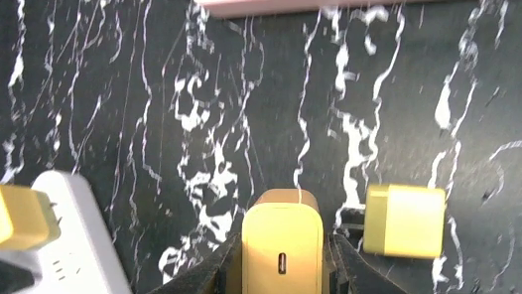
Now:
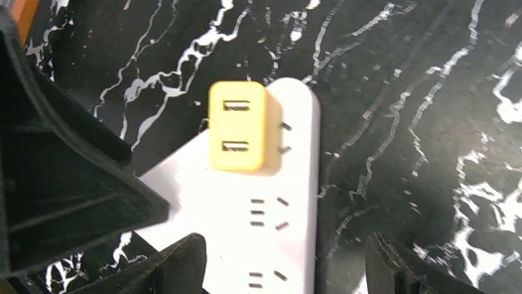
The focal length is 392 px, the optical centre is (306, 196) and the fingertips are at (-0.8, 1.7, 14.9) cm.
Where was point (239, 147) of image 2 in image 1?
out of view
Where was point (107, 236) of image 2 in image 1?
out of view
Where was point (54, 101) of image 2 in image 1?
out of view
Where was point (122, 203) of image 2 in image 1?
out of view
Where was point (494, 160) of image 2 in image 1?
[195, 156]
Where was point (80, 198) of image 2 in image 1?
out of view
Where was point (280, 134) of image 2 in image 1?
[52, 211]
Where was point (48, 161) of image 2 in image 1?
out of view
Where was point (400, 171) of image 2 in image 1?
[150, 195]
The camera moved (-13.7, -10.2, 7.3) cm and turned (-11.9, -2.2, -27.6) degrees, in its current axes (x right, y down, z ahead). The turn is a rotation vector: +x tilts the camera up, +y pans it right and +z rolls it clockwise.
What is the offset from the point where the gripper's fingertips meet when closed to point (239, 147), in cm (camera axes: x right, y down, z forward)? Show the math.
In image 1: out of view, so can't triangulate
Depth ≈ 17.3 cm
Right of the camera = (x - centre x) * depth / focal length = (239 - 306) * 17.3 / 392 = -3.0 cm
Down from the camera = (y - centre y) * depth / focal length = (147 - 196) * 17.3 / 392 = -2.2 cm
Offset = (right, down, depth) - fingertips = (-3.0, -2.2, 17.3) - (-0.8, 1.7, 14.9) = (-2.2, -3.9, 2.4) cm
If I closed now, would that point be between the fingertips? no
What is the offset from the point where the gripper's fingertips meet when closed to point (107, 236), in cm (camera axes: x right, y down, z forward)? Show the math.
In image 1: out of view, so can't triangulate
Depth ≈ 18.9 cm
Right of the camera = (x - centre x) * depth / focal length = (107 - 306) * 18.9 / 392 = -9.6 cm
Down from the camera = (y - centre y) * depth / focal length = (236 - 196) * 18.9 / 392 = 1.9 cm
Offset = (right, down, depth) - fingertips = (-9.6, 1.9, 18.9) - (-0.8, 1.7, 14.9) = (-8.8, 0.2, 4.0) cm
If I closed now, would that point be between the fingertips? no
